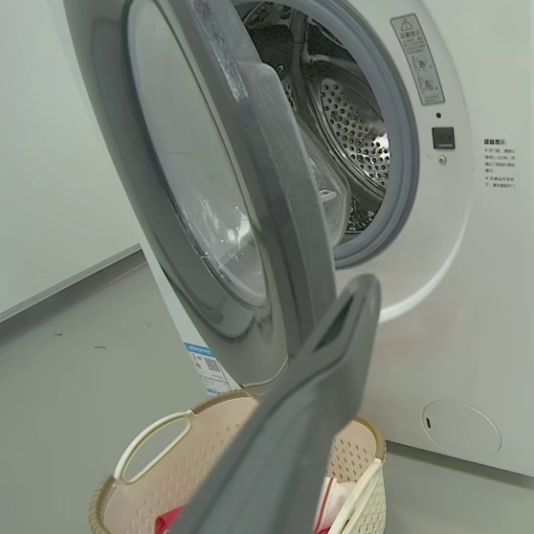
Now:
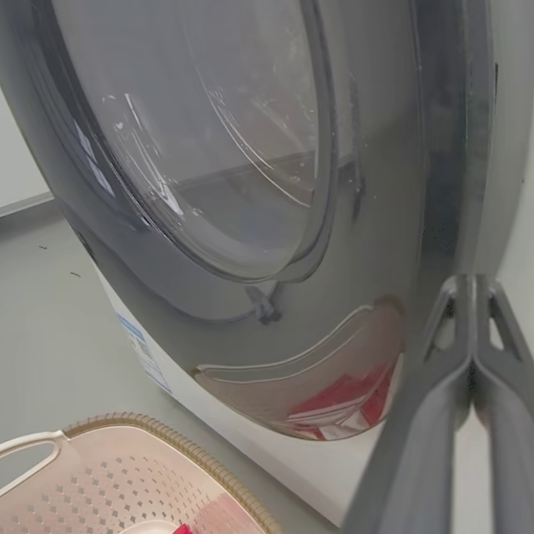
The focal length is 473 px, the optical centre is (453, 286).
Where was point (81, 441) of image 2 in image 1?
[206, 414]
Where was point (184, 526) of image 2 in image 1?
hidden
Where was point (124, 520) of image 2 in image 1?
hidden
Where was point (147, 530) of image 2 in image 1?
hidden
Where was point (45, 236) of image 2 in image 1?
[56, 326]
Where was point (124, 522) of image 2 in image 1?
hidden
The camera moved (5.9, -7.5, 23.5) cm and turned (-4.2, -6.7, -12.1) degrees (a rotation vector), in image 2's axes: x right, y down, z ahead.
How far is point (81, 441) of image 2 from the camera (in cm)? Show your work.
In image 1: (206, 414)
Lens distortion: too large to triangulate
Estimated depth ~ 40.7 cm
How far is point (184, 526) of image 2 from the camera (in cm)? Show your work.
In image 1: hidden, so can't triangulate
Estimated depth ~ 43.5 cm
